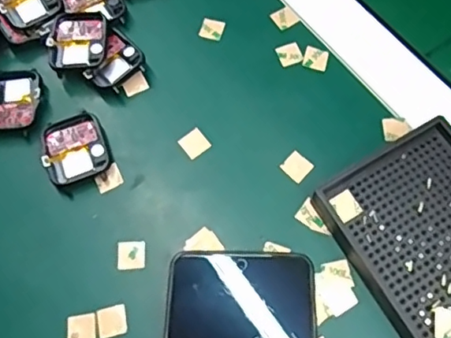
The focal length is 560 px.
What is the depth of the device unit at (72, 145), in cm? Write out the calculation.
Endpoints: (41, 162), (106, 137)
Actual size ~ 4.3 cm
Apparent size = sqrt((106 - 41)**2 + (162 - 137)**2) = 70 px
Depth = focal length * actual size / apparent size = 560 * 4.3 / 70 = 34.4 cm
